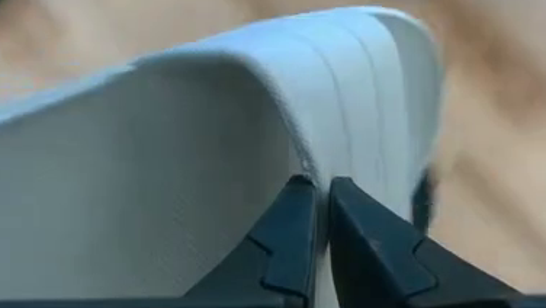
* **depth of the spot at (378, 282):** 7.3cm
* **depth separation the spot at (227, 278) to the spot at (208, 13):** 24.4cm
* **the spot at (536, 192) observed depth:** 33.1cm
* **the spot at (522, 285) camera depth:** 31.4cm
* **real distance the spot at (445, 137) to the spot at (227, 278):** 29.1cm
